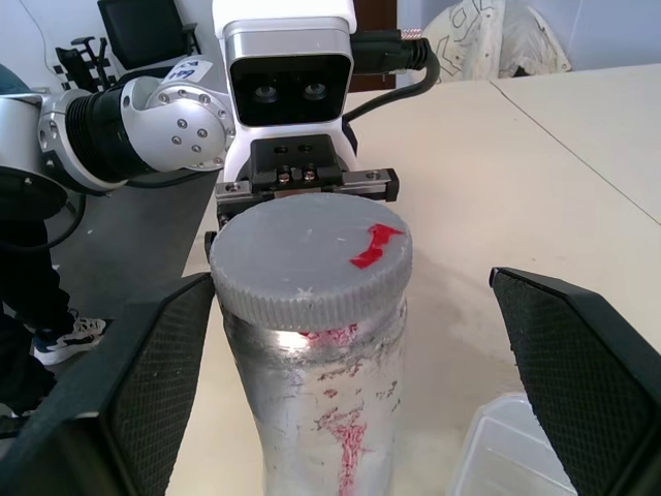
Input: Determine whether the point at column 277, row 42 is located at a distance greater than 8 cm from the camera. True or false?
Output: true
